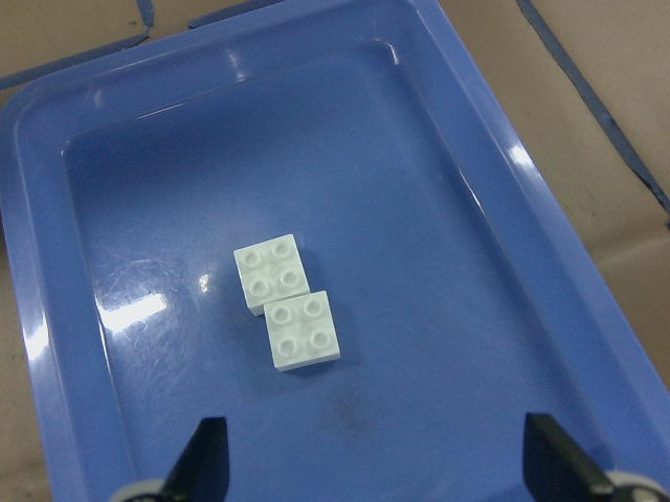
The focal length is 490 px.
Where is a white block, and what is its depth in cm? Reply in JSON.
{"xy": [300, 328], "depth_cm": 25.6}
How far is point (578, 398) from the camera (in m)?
0.247
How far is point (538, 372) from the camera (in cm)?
26.1
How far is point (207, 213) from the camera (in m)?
0.298
